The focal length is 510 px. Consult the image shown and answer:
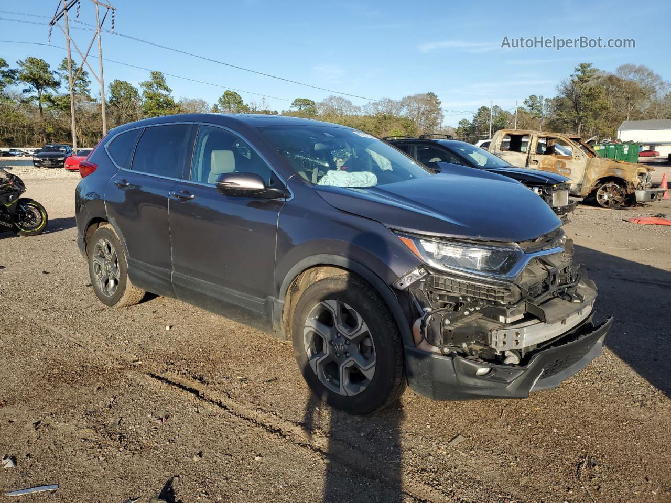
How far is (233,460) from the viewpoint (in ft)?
9.02

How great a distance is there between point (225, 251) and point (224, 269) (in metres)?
0.14

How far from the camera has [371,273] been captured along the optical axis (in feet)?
9.42

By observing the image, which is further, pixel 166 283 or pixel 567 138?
pixel 567 138

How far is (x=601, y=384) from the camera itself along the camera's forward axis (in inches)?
142

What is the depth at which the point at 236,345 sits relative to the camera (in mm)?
4309

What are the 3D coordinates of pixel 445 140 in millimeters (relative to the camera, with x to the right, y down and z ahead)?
(2355, -2377, 10852)

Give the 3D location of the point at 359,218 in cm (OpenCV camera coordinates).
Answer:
(14, -19, 301)

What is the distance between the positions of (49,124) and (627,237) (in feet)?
188

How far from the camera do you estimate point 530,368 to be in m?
2.64

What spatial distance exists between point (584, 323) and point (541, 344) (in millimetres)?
525

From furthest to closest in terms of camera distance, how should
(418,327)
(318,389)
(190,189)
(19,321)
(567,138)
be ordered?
(567,138)
(19,321)
(190,189)
(318,389)
(418,327)

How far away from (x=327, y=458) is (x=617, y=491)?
1451 mm

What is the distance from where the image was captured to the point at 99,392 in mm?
3490

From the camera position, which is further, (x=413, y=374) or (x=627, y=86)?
(x=627, y=86)

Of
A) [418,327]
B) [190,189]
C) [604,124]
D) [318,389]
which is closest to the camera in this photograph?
[418,327]

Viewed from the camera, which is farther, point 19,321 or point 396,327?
point 19,321

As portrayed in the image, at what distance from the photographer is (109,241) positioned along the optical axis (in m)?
4.85

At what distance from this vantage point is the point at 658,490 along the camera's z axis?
2496 mm

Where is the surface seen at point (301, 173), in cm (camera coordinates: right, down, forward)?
(-23, -53, 348)

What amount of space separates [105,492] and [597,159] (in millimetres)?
13745

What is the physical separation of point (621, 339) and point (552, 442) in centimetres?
192

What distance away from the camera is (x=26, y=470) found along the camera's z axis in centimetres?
265
